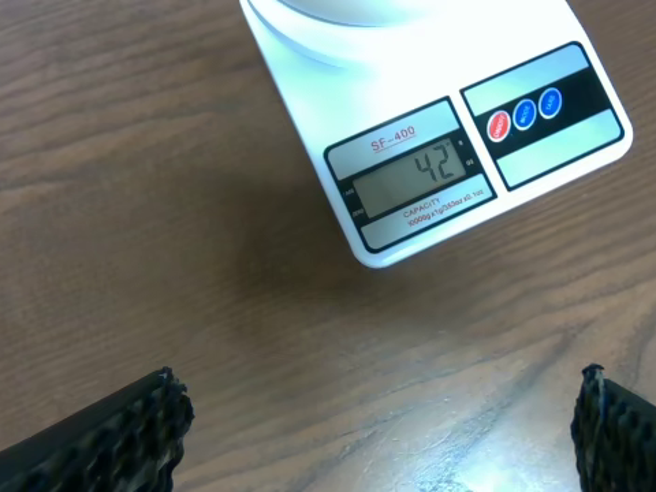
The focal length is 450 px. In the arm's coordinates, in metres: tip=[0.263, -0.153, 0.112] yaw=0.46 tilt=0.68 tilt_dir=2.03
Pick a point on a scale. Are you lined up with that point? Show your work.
Scale: pixel (453, 103)
Going straight down, the gripper lands at: (381, 372)
Error right in the image ≈ 0.034 m
Error up in the image ≈ 0.128 m
Image right, in the arm's axes = (cos(yaw), sin(yaw)) = (cos(0.46), sin(0.46)) = (0.896, 0.444)
Image up, in the arm's axes = (-sin(yaw), cos(yaw)) = (-0.444, 0.896)
Move = error right × image right + error up × image up = 0.034 × (0.896, 0.444) + 0.128 × (-0.444, 0.896) = (-0.026, 0.130) m
New position = tip + move = (0.263, -0.153) + (-0.026, 0.130) = (0.237, -0.023) m
Distance to move = √((-0.026)² + 0.130²) = 0.133 m
Lined up (within 0.02 m)? 0.133 ≥ 0.02, so no
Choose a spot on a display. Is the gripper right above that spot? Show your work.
Display: pixel (428, 168)
Going straight down, the gripper lands at: (381, 372)
Error right in the image ≈ 0.021 m
Error up in the image ≈ 0.096 m
Image right, in the arm's axes = (cos(yaw), sin(yaw)) = (cos(0.46), sin(0.46)) = (0.896, 0.444)
Image up, in the arm's axes = (-sin(yaw), cos(yaw)) = (-0.444, 0.896)
Move = error right × image right + error up × image up = 0.021 × (0.896, 0.444) + 0.096 × (-0.444, 0.896) = (-0.024, 0.095) m
New position = tip + move = (0.263, -0.153) + (-0.024, 0.095) = (0.239, -0.058) m
Distance to move = √((-0.024)² + 0.095²) = 0.098 m
Lined up (within 0.02 m)? 0.098 ≥ 0.02, so no
